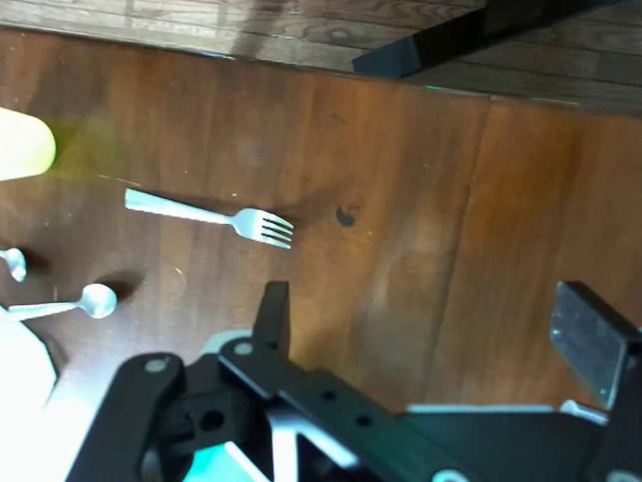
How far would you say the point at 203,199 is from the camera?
0.47 metres

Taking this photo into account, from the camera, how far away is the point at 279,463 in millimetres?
99

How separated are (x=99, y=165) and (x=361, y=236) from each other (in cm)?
28.0

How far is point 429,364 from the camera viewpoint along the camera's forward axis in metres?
0.42

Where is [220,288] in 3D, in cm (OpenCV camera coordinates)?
(-9.8, 4.6, 47.8)

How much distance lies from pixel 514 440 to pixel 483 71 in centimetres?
114.8

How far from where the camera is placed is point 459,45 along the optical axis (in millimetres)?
1025

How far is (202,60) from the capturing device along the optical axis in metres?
0.45

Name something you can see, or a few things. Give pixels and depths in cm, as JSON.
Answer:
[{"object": "fork", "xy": [207, 215], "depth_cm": 46.7}, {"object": "spoon", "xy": [99, 301], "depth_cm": 51.8}]

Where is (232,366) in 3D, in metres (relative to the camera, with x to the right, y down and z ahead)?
(-0.020, 0.028, 0.110)

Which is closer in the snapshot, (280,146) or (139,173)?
(280,146)

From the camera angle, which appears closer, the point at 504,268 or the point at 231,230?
the point at 504,268

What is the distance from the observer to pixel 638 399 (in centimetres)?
8.9

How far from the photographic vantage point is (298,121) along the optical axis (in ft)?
1.41

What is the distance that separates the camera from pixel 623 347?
12.3 cm

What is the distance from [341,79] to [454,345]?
243 mm

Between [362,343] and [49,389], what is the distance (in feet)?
1.23

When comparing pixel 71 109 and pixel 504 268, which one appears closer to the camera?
pixel 504 268
